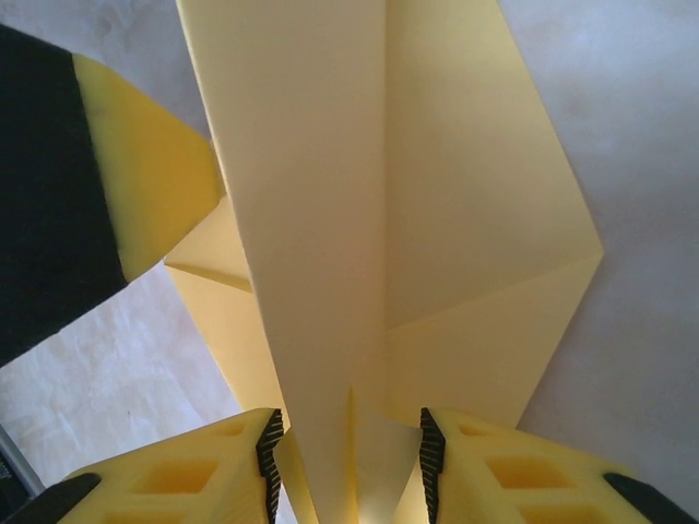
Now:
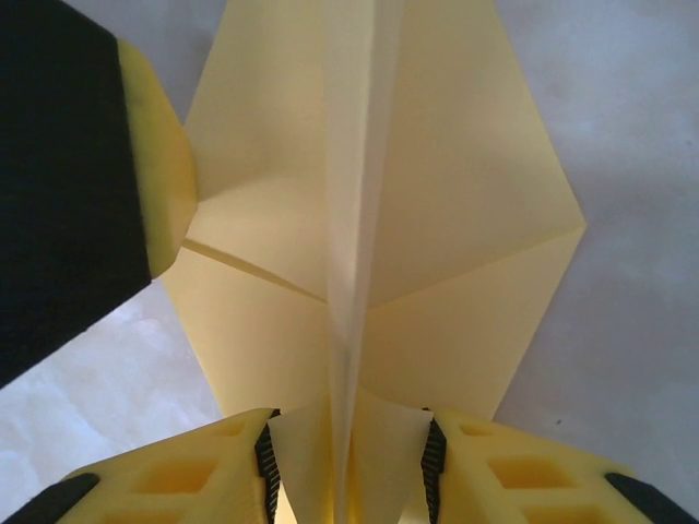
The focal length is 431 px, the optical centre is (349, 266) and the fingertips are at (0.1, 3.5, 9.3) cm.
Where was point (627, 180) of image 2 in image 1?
[655, 201]
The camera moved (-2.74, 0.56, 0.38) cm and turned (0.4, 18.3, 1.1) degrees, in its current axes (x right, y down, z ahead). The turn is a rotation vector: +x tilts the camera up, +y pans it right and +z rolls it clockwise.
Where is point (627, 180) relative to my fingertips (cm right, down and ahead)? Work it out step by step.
Match in image 1: (655, 201)
Lens distortion: small
Corrected for the turn = (655, 201) rotated by (-0.4, -18.3, -1.1) degrees = (480, 210)
Shift in x = 480 - 627 = -147 px
Pixels from centre = 480 - 349 = 131 px
Depth = (focal length × move right - pixels from centre × move ahead) / shift = (431 × (-2.74) - 131 × 0.38) / (-147) = (-1180.94 - 49.78) / (-147) = -1230.72 / (-147) = 8.4 cm
Right of the camera = (x - centre x) × depth / focal length = (627 - 349) × 8.4 / 431 = 5.4 cm
Down from the camera = (y - centre y) × depth / focal length = (180 - 266) × 8.4 / 431 = -1.7 cm
From the fingertips = (right, down, depth) - fingertips = (5.4, -1.7, 8.4) - (0.1, 3.5, 9.3) = (5.3, -5.2, -0.9) cm
If I closed now, would that point be between the fingertips? no
